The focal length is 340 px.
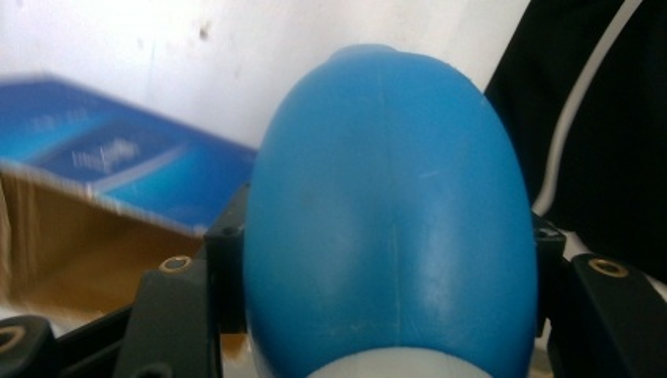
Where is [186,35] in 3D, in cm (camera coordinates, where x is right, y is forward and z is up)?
(-13.0, 29.9, 13.5)

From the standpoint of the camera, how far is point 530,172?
429mm

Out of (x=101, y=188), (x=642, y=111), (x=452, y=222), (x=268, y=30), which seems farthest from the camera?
(x=642, y=111)

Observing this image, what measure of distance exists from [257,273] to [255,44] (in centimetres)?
28.0

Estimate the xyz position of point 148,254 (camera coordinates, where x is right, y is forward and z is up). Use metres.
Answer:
(-0.160, 0.293, -0.056)

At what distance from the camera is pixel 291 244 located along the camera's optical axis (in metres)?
0.07

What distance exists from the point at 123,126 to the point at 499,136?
0.943 feet

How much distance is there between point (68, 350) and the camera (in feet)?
0.21

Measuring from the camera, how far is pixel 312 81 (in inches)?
3.17

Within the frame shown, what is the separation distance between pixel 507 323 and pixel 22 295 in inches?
11.25

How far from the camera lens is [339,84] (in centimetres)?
7.6

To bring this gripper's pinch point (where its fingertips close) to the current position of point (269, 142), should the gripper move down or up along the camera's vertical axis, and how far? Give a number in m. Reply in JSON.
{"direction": "up", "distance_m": 0.018}

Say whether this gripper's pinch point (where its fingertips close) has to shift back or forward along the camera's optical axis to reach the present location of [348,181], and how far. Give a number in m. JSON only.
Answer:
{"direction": "back", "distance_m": 0.048}

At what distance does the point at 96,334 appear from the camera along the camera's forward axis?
6.7 centimetres

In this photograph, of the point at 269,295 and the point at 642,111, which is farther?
the point at 642,111

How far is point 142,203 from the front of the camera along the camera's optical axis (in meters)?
0.19

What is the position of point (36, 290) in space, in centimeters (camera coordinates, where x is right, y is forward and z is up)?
(-19.9, 22.7, -6.8)

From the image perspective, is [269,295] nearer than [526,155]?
Yes

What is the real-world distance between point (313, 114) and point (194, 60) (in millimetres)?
282

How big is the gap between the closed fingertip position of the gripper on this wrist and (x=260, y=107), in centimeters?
24.1

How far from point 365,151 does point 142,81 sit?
32.2 cm

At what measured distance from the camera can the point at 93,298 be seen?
237mm

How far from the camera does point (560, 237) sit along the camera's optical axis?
0.255 feet

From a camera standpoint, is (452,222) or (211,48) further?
(211,48)

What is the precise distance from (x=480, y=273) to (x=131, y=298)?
0.26 m

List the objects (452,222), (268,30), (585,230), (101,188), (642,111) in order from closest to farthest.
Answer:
(452,222)
(101,188)
(268,30)
(642,111)
(585,230)

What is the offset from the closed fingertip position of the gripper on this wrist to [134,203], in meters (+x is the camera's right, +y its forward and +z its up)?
(-0.122, 0.077, -0.001)
